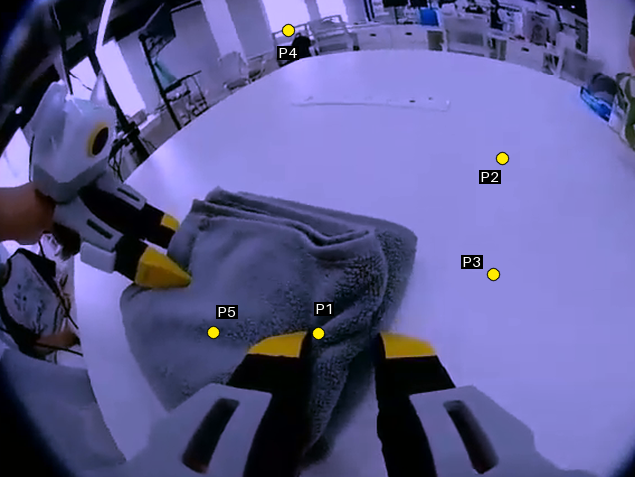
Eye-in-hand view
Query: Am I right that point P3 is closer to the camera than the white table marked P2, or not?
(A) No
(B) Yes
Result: B
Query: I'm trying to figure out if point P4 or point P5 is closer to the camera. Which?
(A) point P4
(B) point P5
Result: B
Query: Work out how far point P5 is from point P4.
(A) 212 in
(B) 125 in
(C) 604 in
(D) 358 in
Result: B
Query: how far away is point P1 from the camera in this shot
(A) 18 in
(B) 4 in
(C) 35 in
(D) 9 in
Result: B
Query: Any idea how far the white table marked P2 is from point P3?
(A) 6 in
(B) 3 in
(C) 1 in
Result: A
